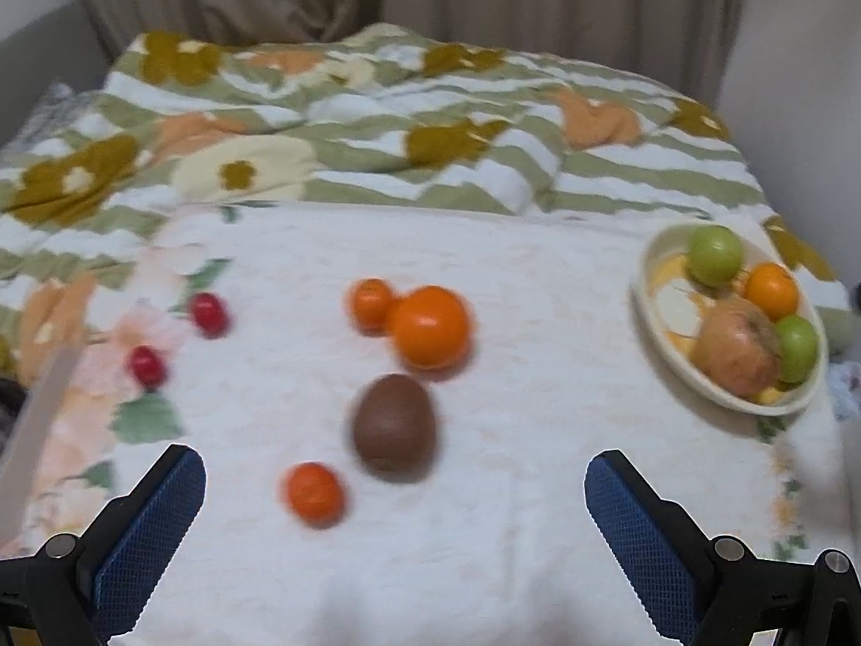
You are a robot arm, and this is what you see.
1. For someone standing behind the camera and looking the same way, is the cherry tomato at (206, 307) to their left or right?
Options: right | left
left
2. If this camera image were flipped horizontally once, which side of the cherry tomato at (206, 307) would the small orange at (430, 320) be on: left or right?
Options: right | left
left
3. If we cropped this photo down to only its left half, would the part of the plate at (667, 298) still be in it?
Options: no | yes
no
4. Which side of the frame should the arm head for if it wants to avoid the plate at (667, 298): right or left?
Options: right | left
left
